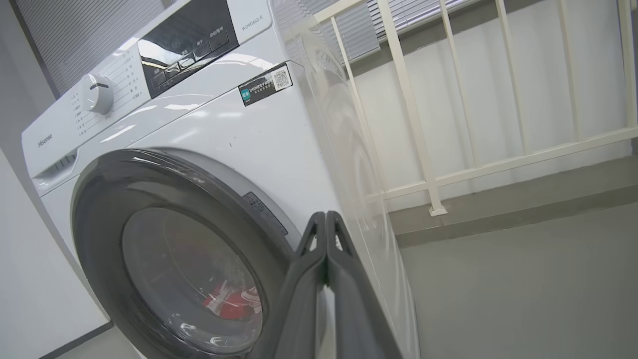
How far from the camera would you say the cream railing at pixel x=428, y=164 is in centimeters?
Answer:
105.9
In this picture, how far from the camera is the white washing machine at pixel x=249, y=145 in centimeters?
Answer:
30.3
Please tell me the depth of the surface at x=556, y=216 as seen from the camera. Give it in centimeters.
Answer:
87.8
